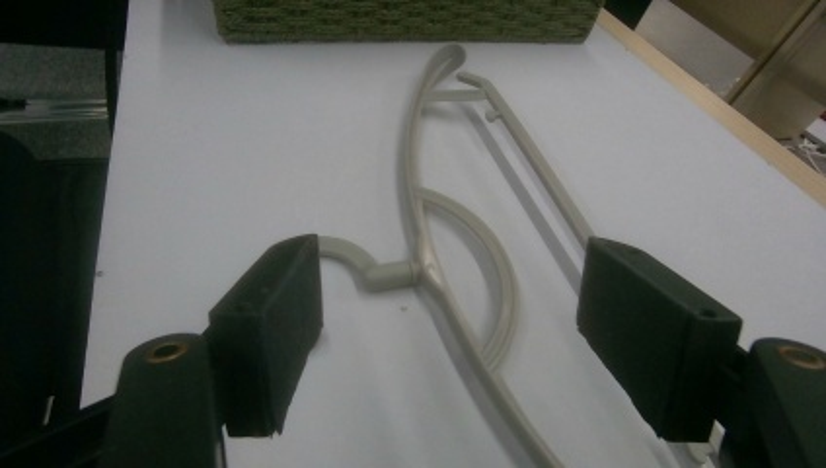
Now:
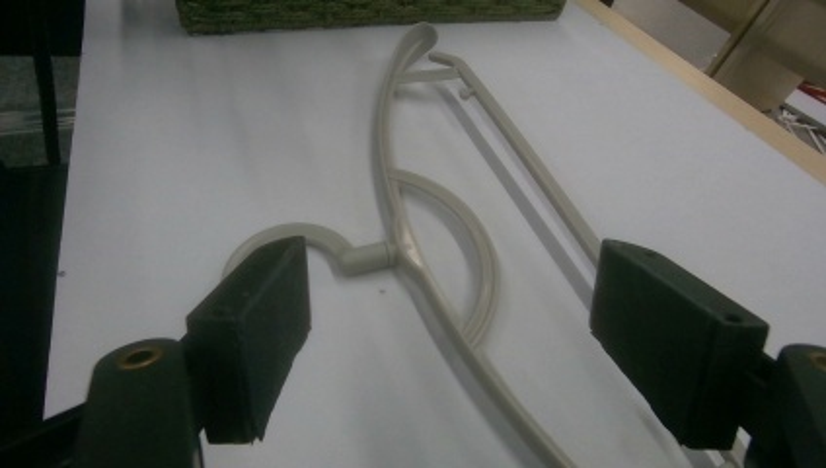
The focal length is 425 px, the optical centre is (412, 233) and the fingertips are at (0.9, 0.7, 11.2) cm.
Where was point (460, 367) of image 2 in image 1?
[477, 389]
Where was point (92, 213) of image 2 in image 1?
[129, 215]
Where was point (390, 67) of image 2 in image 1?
[419, 84]
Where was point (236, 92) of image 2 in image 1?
[268, 103]
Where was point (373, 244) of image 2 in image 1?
[396, 262]
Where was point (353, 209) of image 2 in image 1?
[378, 226]
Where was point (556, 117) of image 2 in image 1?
[578, 142]
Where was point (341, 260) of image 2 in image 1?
[366, 276]
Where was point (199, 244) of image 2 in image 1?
[229, 251]
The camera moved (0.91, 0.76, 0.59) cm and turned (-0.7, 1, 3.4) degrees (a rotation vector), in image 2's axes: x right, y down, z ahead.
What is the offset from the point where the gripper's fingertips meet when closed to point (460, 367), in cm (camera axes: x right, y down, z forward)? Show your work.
Same point in image 1: (477, 389)
Lens distortion: small
Without the rotation = (477, 389) rotated by (0.7, -1, -3.4) degrees = (478, 379)
Shift in x = 478 - 460 = 18 px
Pixels from centre = 478 - 412 = 66 px
Depth = (focal length × move right - pixels from centre × move ahead) / shift = (425 × 0.91 - 66 × 0.59) / 18 = (386.75 - 38.94) / 18 = 347.81 / 18 = 19.3 cm
Right of the camera = (x - centre x) × depth / focal length = (460 - 412) × 19.3 / 425 = 2.2 cm
Down from the camera = (y - centre y) × depth / focal length = (367 - 233) × 19.3 / 425 = 6.1 cm
From the fingertips = (right, down, depth) - fingertips = (2.2, 6.1, 19.3) - (0.9, 0.7, 11.2) = (1.3, 5.4, 8.1) cm
Between the fingers? no
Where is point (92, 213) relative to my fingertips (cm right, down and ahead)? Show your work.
Same point in image 1: (129, 215)
Lens distortion: small
Without the rotation = (129, 215) rotated by (0.7, -1, -3.4) degrees = (117, 227)
Shift in x = 117 - 92 = 25 px
Pixels from centre = 117 - 412 = -295 px
Depth = (focal length × move right - pixels from centre × move ahead) / shift = (425 × 0.91 - (-295) × 0.59) / 25 = (386.75 - (-174.05)) / 25 = 560.8 / 25 = 22.4 cm
Right of the camera ≈ -17.1 cm
Down from the camera ≈ -1.1 cm
From the fingertips = (right, down, depth) - fingertips = (-17.1, -1.1, 22.4) - (0.9, 0.7, 11.2) = (-18.0, -1.8, 11.2) cm
Between the fingers? no
